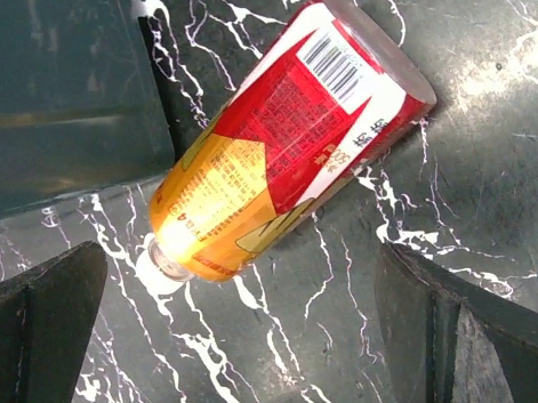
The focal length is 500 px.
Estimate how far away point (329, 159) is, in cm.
20.4
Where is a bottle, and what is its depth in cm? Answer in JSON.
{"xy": [332, 96], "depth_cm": 19.1}
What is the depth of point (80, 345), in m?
0.129
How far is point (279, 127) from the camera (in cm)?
20.5
